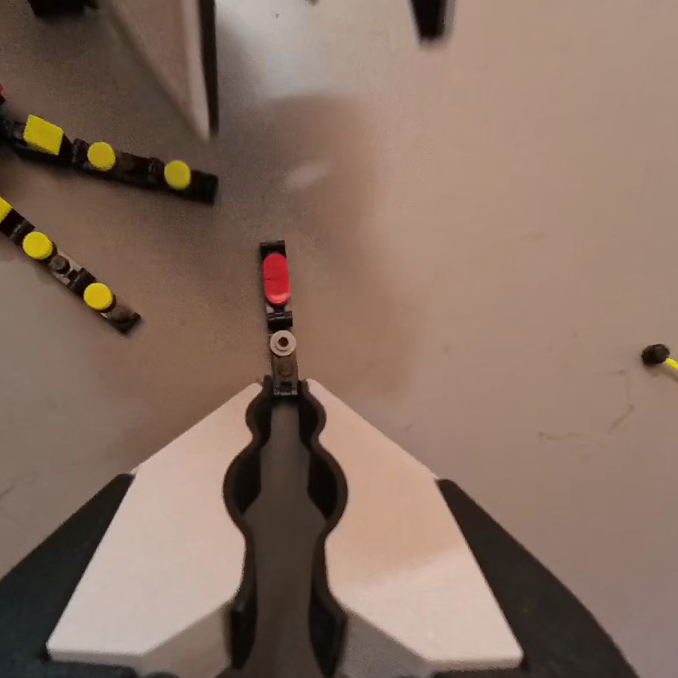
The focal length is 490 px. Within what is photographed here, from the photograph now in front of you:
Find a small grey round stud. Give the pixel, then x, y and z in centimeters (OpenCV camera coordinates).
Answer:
[282, 343], at (-1.9, 0.4, 15.4)

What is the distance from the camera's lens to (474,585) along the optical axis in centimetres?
7.0

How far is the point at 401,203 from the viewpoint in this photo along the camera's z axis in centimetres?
17.8

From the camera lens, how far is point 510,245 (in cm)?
18.0

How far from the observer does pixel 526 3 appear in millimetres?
201

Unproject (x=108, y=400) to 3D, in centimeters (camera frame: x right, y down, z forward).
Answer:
(-7.4, 2.1, 14.7)

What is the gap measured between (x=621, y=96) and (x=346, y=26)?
0.321 ft

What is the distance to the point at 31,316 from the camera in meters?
0.149

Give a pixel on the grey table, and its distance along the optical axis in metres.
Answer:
[524, 160], 0.188 metres

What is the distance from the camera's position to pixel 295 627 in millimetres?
138

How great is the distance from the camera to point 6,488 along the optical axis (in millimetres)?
135

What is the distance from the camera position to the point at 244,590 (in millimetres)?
65

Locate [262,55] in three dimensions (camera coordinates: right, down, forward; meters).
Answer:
(-0.028, -0.091, 0.182)
